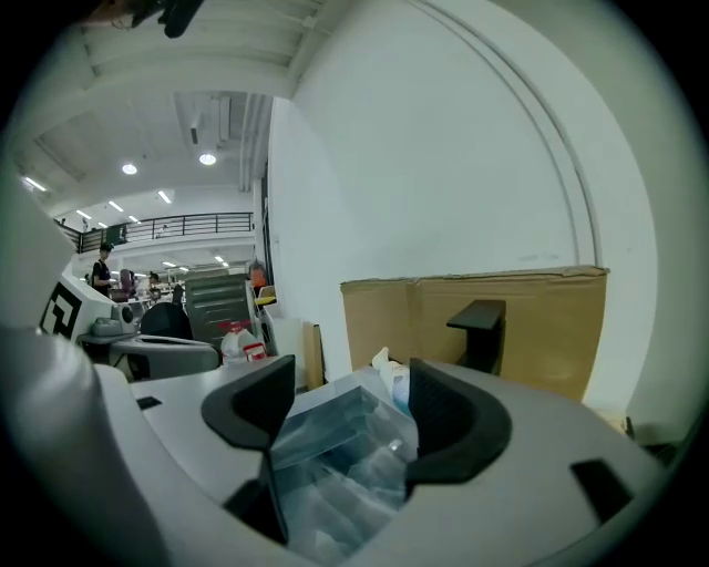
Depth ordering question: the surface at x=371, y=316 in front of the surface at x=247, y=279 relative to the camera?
yes

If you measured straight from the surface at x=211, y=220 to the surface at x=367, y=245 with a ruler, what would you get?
about 6.977 m

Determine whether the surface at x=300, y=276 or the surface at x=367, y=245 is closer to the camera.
the surface at x=367, y=245

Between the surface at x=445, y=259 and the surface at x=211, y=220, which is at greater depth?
the surface at x=211, y=220

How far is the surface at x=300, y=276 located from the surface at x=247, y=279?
about 0.527 m

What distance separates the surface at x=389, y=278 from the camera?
about 0.415 m

